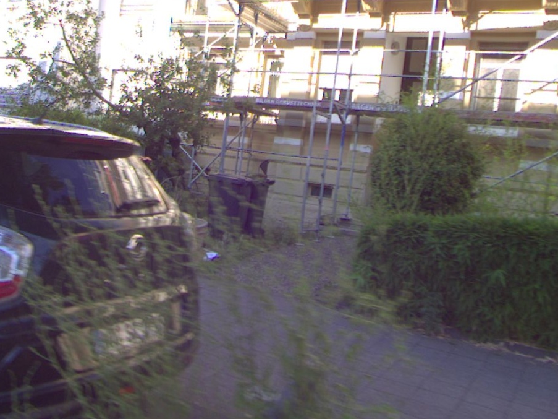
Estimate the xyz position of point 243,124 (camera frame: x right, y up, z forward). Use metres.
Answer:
(-0.95, 2.14, 15.72)

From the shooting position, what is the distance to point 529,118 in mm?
10354

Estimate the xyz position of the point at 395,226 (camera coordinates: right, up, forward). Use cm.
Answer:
(120, -16, 654)

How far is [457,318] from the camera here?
6.32 meters

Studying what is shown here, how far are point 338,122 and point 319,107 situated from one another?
144 centimetres

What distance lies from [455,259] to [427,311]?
57 centimetres

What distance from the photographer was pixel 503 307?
6077mm

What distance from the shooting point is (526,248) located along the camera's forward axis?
19.5 ft

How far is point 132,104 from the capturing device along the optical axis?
32.9 feet

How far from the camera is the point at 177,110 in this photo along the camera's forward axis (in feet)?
31.7

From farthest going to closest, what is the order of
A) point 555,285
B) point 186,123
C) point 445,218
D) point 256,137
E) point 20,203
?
1. point 256,137
2. point 186,123
3. point 445,218
4. point 555,285
5. point 20,203

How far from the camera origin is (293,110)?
12847 millimetres

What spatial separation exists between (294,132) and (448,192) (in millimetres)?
6122

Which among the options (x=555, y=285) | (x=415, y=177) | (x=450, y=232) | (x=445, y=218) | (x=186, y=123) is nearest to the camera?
(x=555, y=285)

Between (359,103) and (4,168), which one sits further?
(359,103)

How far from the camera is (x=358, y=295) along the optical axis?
21.6 feet

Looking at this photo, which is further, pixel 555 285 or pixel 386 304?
pixel 386 304

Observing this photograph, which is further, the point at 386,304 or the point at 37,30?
the point at 37,30

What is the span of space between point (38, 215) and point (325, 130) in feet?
36.8

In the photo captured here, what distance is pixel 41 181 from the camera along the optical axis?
8.52 ft

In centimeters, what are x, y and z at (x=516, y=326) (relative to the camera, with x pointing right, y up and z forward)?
(221, -105, 609)

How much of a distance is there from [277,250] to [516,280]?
437cm

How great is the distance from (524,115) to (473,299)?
17.3 ft
